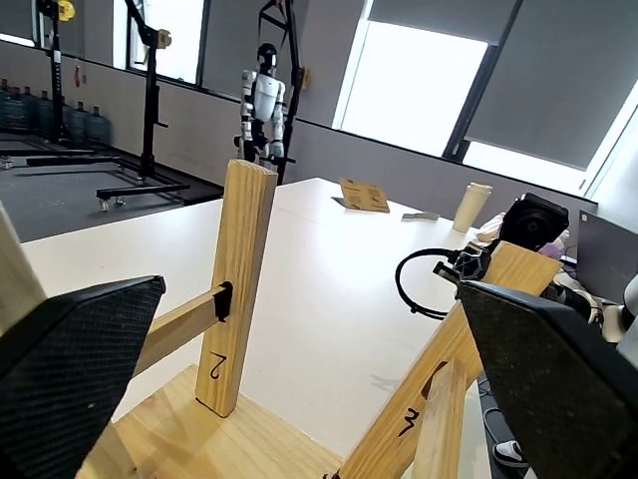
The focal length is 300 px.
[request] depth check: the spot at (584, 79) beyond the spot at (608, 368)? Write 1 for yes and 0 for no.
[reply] 1
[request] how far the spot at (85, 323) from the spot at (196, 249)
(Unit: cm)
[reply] ~53.3 cm
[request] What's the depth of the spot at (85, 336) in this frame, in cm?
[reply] ~6.5 cm
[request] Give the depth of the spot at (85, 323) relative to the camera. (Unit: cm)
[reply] ~6.5 cm
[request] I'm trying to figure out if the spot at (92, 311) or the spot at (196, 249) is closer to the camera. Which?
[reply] the spot at (92, 311)
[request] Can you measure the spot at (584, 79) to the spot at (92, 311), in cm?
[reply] ~287.6 cm
